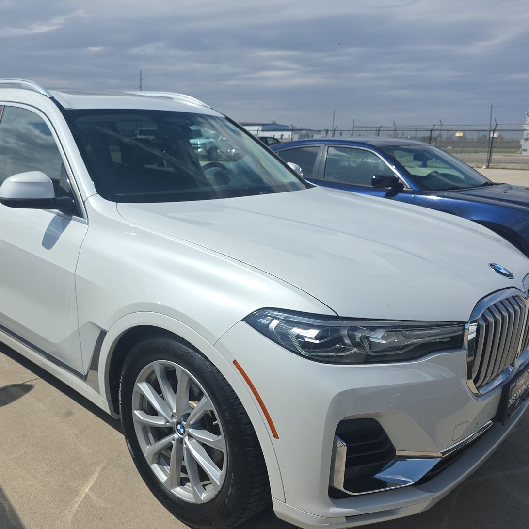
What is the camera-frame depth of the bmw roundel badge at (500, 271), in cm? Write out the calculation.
Edges: (489, 264), (513, 277)
Real size across the view ~ 10.7 cm
Size in pixels = sqrt((513 - 489)**2 + (277 - 264)**2) = 27 px
Focal length ~ 520 px
Distance from the camera = focal length * real size / size in pixels = 520 * 10.7 / 27 = 206.1 cm
